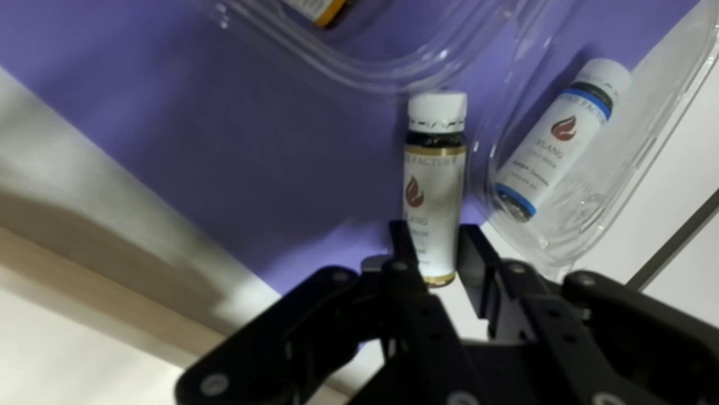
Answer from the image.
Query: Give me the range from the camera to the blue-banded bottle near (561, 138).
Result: 17.7 cm.
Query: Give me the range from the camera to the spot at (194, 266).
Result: 15.2 cm.
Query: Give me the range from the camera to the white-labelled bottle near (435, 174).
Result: 15.2 cm.
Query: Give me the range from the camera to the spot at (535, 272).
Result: 12.8 cm.
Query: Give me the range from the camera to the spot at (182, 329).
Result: 14.4 cm.
